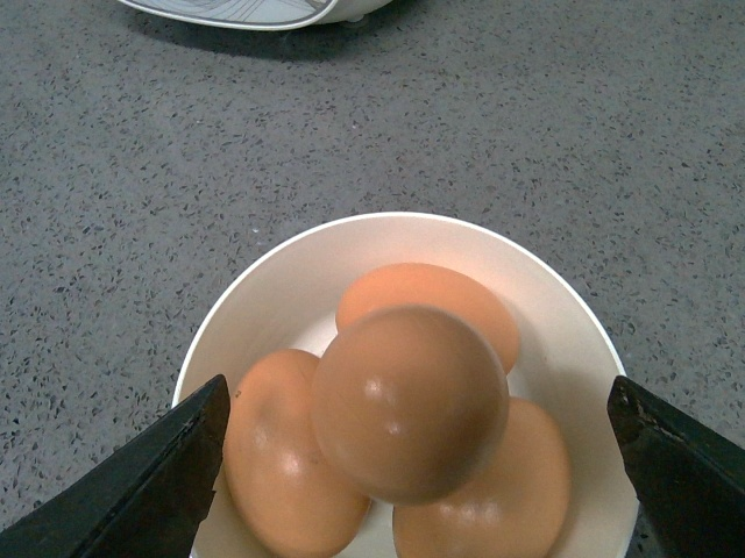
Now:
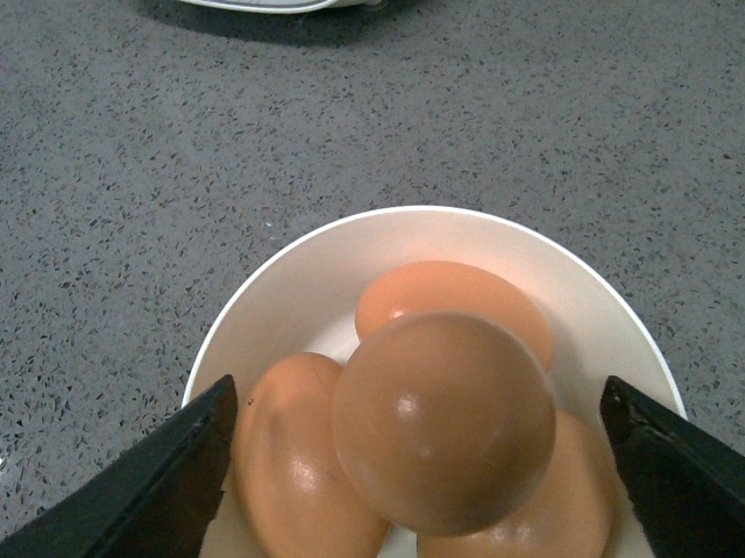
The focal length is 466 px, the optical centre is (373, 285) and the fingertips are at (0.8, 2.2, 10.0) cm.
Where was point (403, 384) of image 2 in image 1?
[373, 370]
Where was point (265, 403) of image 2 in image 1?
[252, 396]
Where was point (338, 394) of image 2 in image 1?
[315, 383]
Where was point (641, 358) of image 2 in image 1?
[596, 350]
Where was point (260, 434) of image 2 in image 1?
[246, 423]
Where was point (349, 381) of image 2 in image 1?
[325, 371]
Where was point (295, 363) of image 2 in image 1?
[279, 358]
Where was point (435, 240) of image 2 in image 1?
[410, 243]
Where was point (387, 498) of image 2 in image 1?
[360, 471]
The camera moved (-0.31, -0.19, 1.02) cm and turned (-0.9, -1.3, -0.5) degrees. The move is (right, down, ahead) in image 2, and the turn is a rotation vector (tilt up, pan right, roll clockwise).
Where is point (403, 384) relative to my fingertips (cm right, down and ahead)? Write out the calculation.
Match in image 1: (373, 370)
Lens distortion: small
Without the rotation = (373, 370) rotated by (0.9, 1.3, 0.5) degrees = (383, 363)
Shift in y = 363 - 384 = -21 px
Pixels from centre = 363 - 285 = 78 px
Depth = (focal length * move down - pixels from centre * move ahead) / shift = (466 * (-0.19) - 78 * 1.02) / (-21) = (-88.54 - 79.56) / (-21) = -168.1 / (-21) = 8.0 cm
Right of the camera = (x - centre x) * depth / focal length = (403 - 373) * 8.0 / 466 = 0.5 cm
Down from the camera = (y - centre y) * depth / focal length = (384 - 285) * 8.0 / 466 = 1.7 cm
Offset = (right, down, depth) - fingertips = (0.5, 1.7, 8.0) - (0.8, 2.2, 10.0) = (-0.3, -0.5, -2.0) cm
Is that point where the fingertips would close? maybe
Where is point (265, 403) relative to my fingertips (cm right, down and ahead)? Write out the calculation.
Match in image 1: (252, 396)
Lens distortion: small
Without the rotation = (252, 396) rotated by (0.9, 1.3, 0.5) degrees = (263, 387)
Shift in y = 387 - 403 = -16 px
Pixels from centre = 387 - 285 = 102 px
Depth = (focal length * move down - pixels from centre * move ahead) / shift = (466 * (-0.19) - 102 * 1.02) / (-16) = (-88.54 - 104.04) / (-16) = -192.58 / (-16) = 12.0 cm
Right of the camera = (x - centre x) * depth / focal length = (265 - 373) * 12.0 / 466 = -2.8 cm
Down from the camera = (y - centre y) * depth / focal length = (403 - 285) * 12.0 / 466 = 3.0 cm
Offset = (right, down, depth) - fingertips = (-2.8, 3.0, 12.0) - (0.8, 2.2, 10.0) = (-3.6, 0.8, 2.0) cm
Is that point where the fingertips would close? maybe
